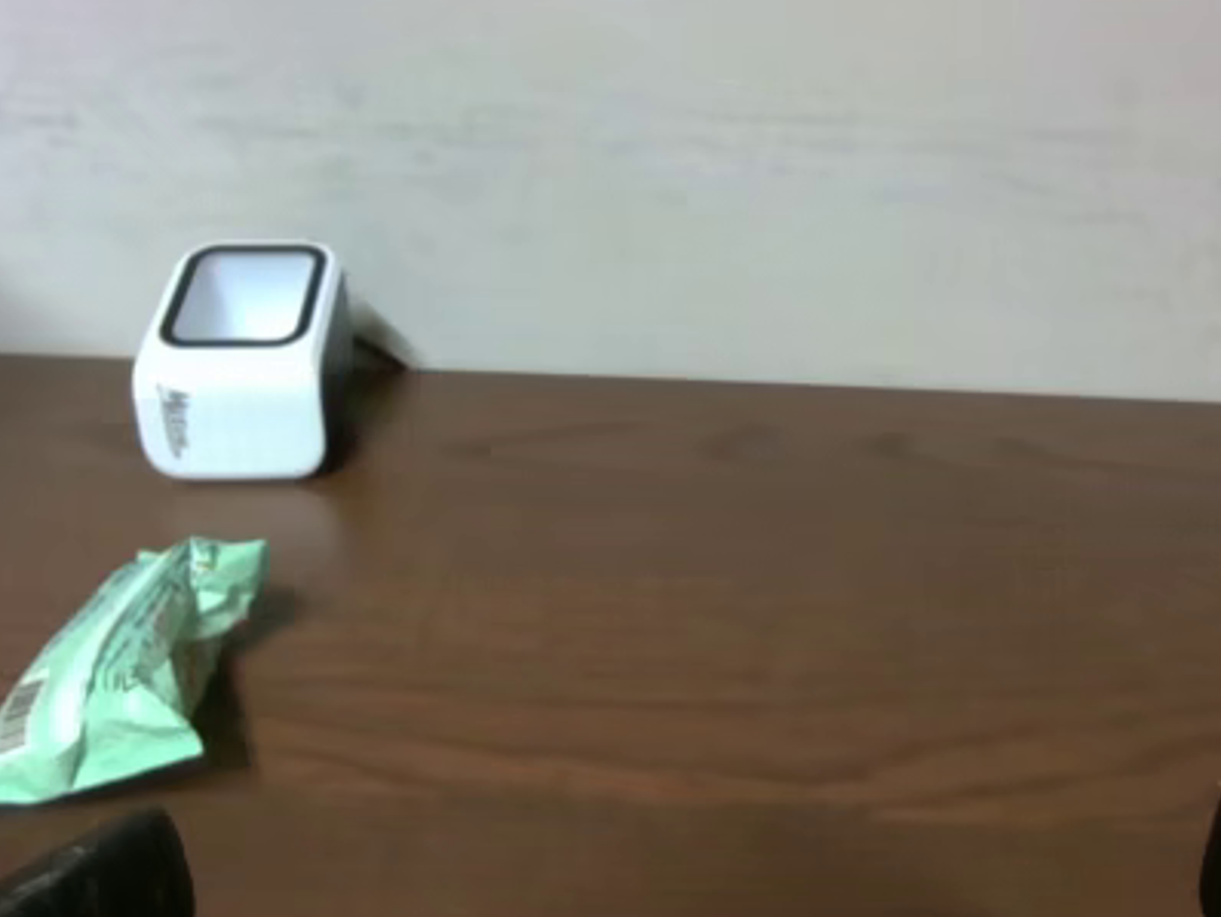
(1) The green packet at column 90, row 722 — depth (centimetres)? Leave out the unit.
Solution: 29.8
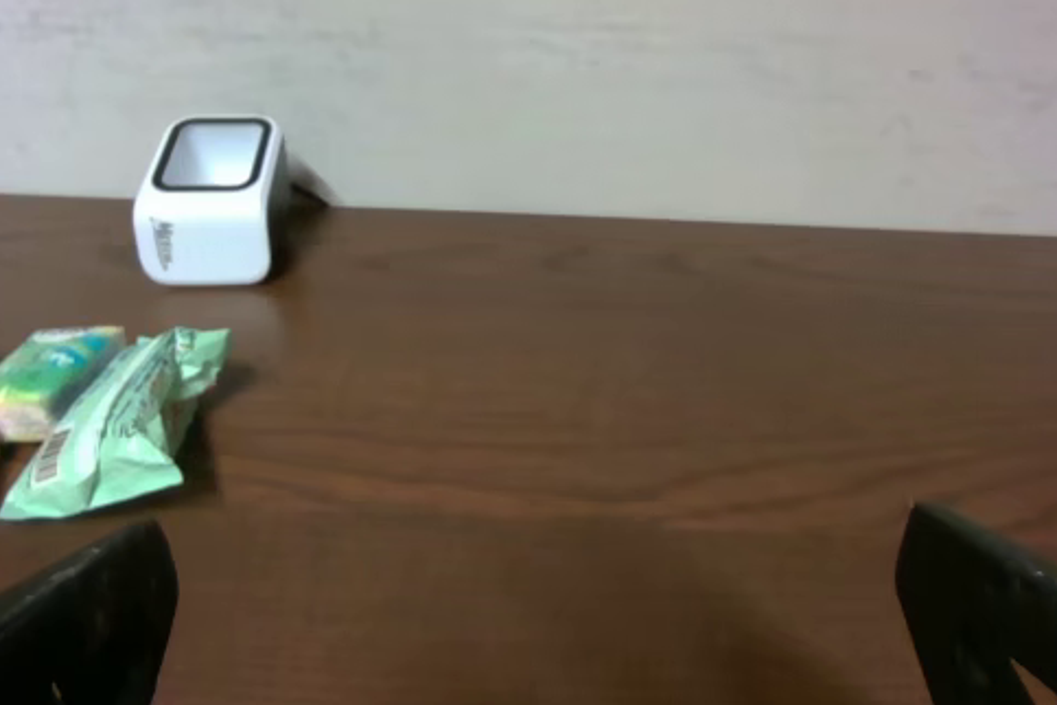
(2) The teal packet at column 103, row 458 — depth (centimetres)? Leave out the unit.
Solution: 29.8
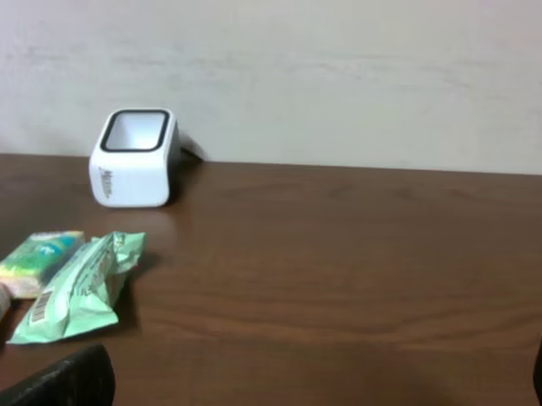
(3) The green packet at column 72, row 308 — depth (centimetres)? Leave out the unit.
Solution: 29.8
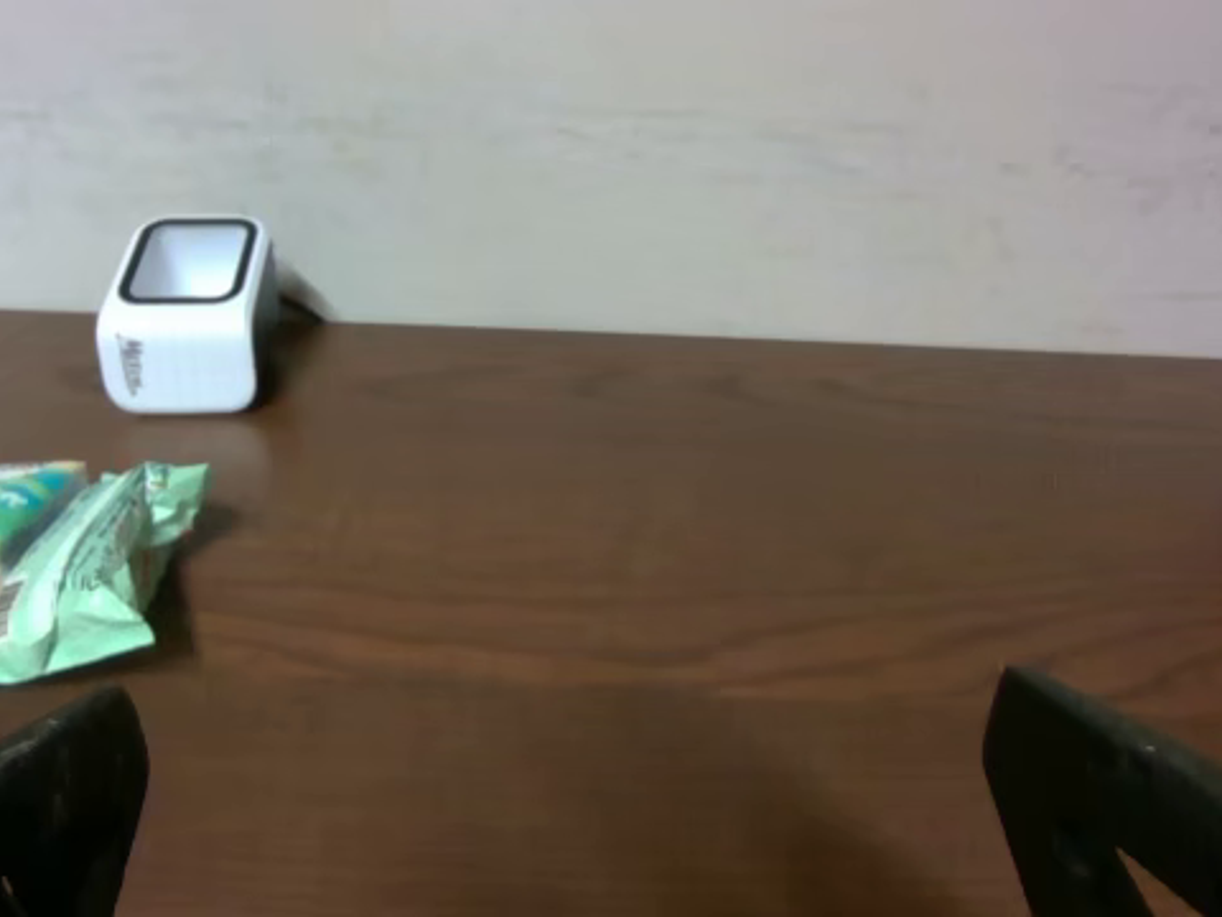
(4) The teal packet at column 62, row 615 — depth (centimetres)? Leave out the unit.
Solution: 29.8
